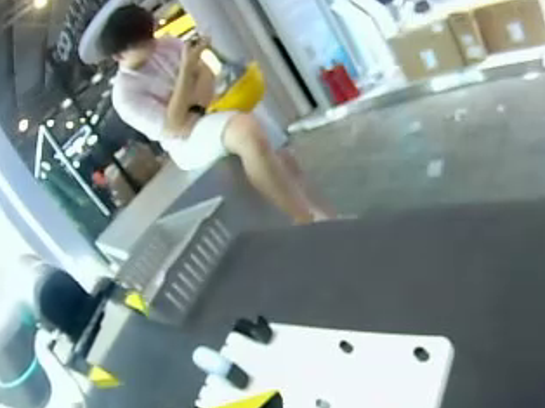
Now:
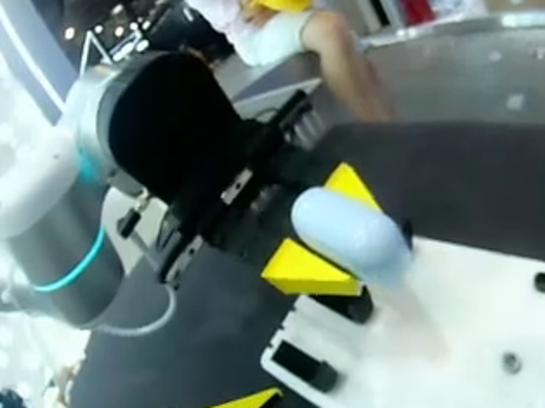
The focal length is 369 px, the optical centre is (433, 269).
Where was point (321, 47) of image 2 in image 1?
[241, 150]
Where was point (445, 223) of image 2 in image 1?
[300, 310]
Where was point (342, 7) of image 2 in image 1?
[273, 95]
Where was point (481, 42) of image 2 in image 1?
[402, 112]
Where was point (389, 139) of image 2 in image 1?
[274, 244]
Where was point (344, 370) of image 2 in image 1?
out of view
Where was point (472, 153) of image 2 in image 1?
[325, 250]
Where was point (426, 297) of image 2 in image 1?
[282, 367]
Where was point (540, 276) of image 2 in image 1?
[345, 343]
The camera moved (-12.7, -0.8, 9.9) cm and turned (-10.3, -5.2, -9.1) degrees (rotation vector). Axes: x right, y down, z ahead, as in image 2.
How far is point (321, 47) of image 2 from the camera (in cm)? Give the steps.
Same point in image 1: (241, 150)
Lens distortion: too large to triangulate
Depth by eye ≈ 93.7 cm
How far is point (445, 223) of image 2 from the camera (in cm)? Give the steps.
Same point in image 1: (300, 310)
Lens distortion: too large to triangulate
Depth by eye ≈ 31.9 cm
